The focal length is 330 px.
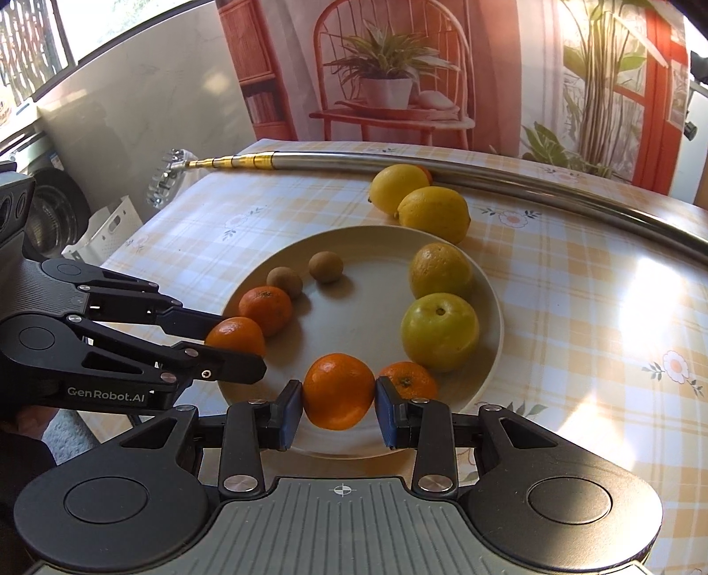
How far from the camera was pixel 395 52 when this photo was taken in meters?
0.588

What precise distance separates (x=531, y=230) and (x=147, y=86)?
1.405 m

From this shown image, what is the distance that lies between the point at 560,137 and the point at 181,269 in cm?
75.7

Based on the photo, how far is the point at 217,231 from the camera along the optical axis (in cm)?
38.7

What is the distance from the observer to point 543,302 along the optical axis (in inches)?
8.87

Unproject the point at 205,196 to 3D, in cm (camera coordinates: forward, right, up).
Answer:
(47.3, -21.1, 17.8)

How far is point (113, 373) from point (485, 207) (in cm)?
35.6

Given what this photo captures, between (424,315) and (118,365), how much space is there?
0.160 m

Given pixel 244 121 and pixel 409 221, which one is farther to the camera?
pixel 244 121

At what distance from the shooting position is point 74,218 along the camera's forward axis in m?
1.053

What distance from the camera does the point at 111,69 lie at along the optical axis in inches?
32.08

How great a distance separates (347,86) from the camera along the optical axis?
0.724 meters

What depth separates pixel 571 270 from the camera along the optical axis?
0.788ft

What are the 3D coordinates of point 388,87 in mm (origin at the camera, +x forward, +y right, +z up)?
(673, 121, 544)

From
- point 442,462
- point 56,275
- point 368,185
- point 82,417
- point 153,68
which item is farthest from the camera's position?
point 153,68

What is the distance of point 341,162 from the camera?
1.351 ft

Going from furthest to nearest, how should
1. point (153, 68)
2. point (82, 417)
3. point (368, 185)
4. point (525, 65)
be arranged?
1. point (153, 68)
2. point (525, 65)
3. point (368, 185)
4. point (82, 417)

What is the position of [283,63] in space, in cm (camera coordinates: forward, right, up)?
(74.0, -15.8, 70.0)

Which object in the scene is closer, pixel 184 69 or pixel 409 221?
pixel 409 221

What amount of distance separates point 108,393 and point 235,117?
1.347m

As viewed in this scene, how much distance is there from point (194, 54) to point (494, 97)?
1082mm

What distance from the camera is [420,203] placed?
10.32 inches
